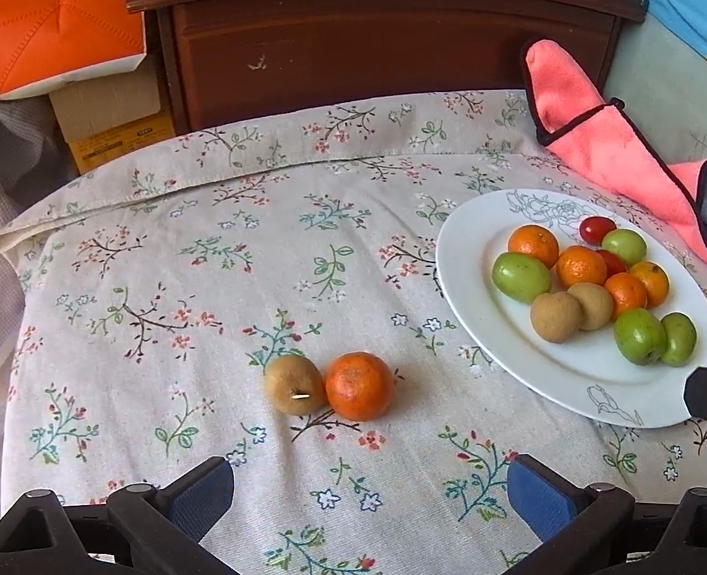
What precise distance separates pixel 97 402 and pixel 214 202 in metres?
0.184

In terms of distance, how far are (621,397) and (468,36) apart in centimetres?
34.6

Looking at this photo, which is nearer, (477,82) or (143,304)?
(143,304)

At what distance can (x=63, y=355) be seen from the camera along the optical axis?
24.2 centimetres

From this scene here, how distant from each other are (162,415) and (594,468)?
0.222 m

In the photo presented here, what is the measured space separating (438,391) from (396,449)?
40mm

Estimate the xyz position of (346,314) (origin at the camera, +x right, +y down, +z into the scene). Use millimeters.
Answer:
(-4, 16, 266)

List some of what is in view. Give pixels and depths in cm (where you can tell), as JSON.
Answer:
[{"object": "orange pack", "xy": [56, 4]}, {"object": "white plate", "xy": [467, 301], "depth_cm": 25.3}]

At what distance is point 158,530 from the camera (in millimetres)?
75

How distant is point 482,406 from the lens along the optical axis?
22.3 cm

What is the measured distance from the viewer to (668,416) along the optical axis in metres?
0.199

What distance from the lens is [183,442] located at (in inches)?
8.20

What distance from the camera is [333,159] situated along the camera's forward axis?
38.7 cm

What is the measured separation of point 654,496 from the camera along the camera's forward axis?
0.182m

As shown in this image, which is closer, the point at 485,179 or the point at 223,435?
the point at 223,435

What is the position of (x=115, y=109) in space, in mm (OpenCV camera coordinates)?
(-267, -209, 447)

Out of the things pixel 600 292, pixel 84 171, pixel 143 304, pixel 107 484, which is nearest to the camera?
pixel 107 484

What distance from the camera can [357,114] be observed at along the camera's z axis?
37.9cm
